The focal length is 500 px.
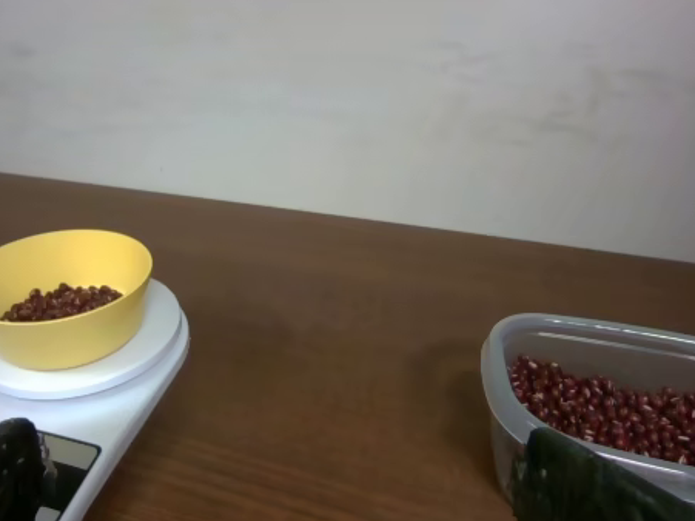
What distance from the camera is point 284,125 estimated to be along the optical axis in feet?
1.950

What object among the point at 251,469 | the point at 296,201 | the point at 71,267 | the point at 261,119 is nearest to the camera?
the point at 251,469

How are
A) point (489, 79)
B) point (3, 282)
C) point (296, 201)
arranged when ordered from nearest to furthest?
1. point (3, 282)
2. point (489, 79)
3. point (296, 201)

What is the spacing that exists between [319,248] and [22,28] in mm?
469

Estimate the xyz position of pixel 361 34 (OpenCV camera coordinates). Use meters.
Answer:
(0.013, -0.240, 0.540)

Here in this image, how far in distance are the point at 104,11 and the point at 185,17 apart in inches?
4.14

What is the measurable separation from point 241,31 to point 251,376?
1.297 ft

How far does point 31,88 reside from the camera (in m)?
0.615

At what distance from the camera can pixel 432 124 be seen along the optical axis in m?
0.572

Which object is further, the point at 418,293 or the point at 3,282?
the point at 418,293

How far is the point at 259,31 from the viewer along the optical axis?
55.0cm

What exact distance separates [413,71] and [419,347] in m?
0.305

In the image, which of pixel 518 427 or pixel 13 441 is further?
pixel 518 427

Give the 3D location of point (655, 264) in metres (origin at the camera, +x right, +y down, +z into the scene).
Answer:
(0.334, 0.004, 0.590)

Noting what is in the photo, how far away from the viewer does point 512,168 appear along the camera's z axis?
0.582m

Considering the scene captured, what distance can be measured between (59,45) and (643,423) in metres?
0.699

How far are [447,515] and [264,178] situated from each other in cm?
45.5

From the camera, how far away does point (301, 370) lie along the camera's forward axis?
0.374 meters

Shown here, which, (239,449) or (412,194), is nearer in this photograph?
(239,449)

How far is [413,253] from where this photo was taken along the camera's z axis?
0.562 metres

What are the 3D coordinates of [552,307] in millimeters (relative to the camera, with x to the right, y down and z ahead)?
(188, 44, 489)

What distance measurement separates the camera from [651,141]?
1.809ft

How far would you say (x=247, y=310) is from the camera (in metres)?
0.435
